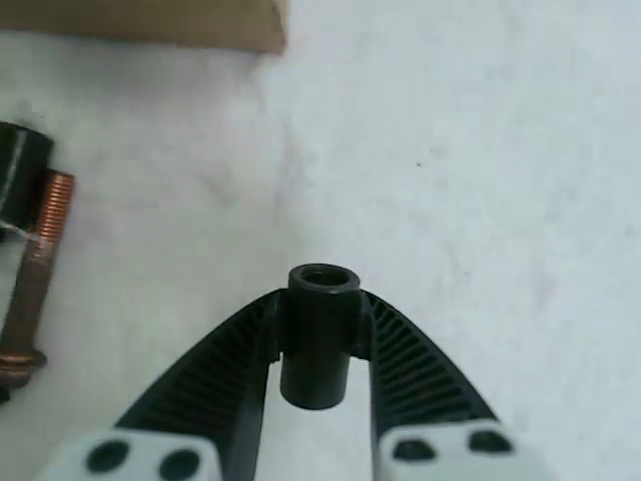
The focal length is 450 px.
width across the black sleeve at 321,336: 2.0 centimeters
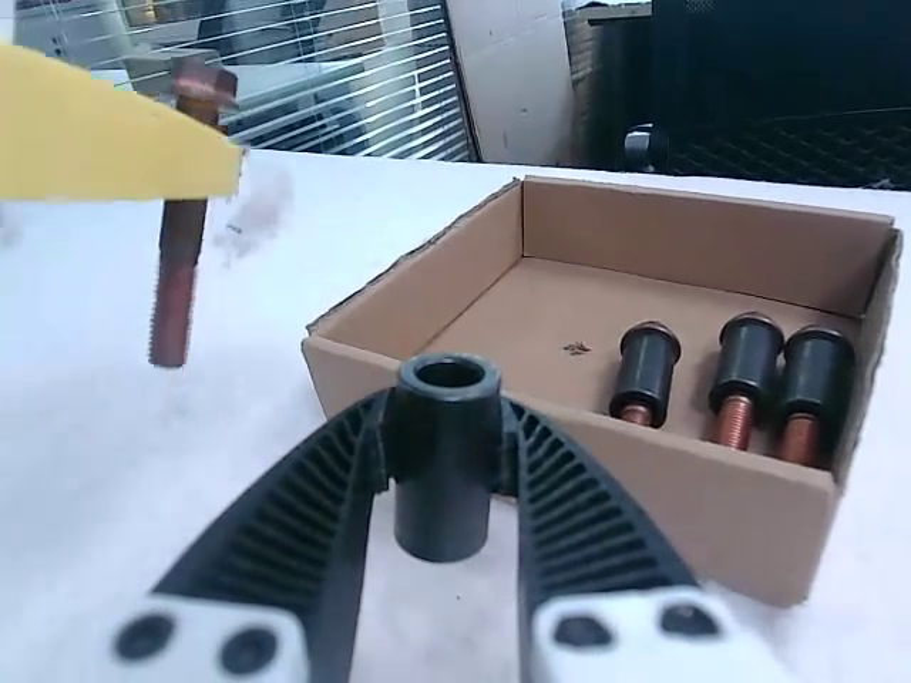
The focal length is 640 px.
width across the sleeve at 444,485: 2.1 centimeters
